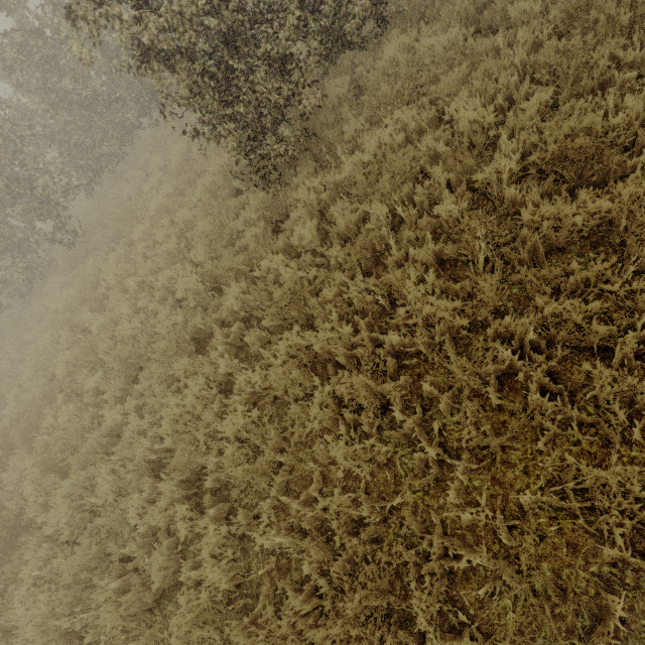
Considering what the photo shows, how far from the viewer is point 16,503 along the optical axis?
239 inches

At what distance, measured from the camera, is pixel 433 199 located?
4621 millimetres

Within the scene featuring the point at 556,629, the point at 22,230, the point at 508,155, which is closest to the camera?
the point at 556,629

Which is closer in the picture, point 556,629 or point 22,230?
point 556,629

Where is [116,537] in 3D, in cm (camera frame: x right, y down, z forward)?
(-302, 315, 472)

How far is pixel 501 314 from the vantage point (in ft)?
11.3

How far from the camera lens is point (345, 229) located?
489cm

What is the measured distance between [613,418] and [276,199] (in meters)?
5.58

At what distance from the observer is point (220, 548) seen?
3.89 meters

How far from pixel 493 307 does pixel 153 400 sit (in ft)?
16.2

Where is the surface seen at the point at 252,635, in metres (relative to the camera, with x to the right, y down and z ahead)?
(-0.64, 2.86, 2.95)

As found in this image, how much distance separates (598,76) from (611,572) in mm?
5053

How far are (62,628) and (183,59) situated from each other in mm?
7700

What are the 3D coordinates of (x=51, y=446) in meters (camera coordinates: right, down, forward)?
(-4.68, 2.15, 5.58)

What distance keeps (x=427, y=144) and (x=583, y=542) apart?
4.87 m

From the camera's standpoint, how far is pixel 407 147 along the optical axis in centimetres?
492

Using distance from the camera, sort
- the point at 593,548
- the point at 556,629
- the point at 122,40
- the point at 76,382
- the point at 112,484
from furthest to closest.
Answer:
the point at 76,382, the point at 122,40, the point at 112,484, the point at 593,548, the point at 556,629

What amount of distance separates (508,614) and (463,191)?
4.37 metres

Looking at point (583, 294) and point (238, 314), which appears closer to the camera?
point (583, 294)

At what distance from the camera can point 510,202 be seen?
150 inches

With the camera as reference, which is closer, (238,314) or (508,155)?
(508,155)

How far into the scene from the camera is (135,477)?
185 inches

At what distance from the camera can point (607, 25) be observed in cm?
389
